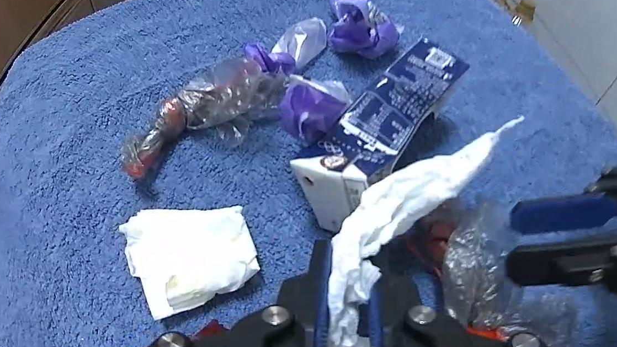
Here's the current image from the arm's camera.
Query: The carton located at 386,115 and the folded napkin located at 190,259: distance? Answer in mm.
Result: 125
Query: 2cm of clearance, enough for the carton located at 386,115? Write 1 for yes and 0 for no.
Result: 0
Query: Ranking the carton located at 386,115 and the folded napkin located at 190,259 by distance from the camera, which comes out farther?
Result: carton
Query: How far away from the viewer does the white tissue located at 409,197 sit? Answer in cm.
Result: 13.3
